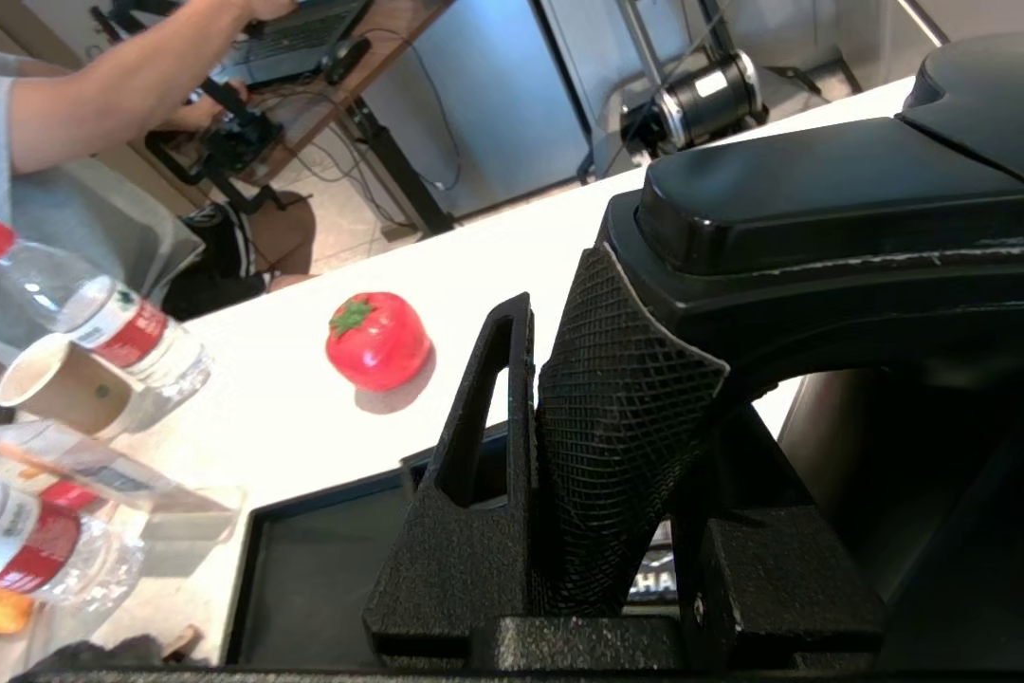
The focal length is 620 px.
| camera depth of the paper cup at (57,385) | 0.552 m |
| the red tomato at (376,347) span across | 0.078 m |
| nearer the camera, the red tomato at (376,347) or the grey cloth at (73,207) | the red tomato |
